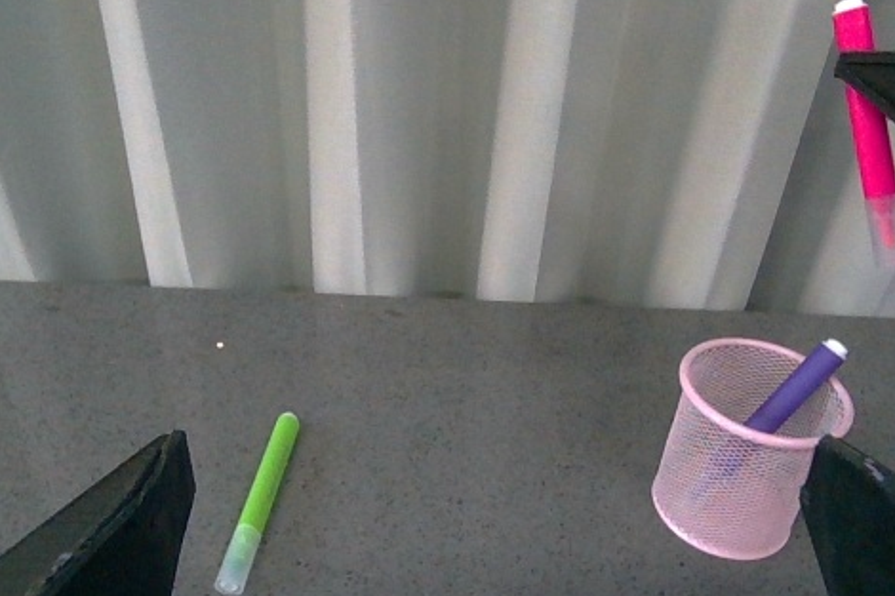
Does reaching the pink pen mean moving the hand left or right?
Answer: Right.
After going 20 cm forward, am I still short of the pink pen?
Answer: Yes.
End effector frame, image vertical: up or down toward the pink pen?
Answer: Up.
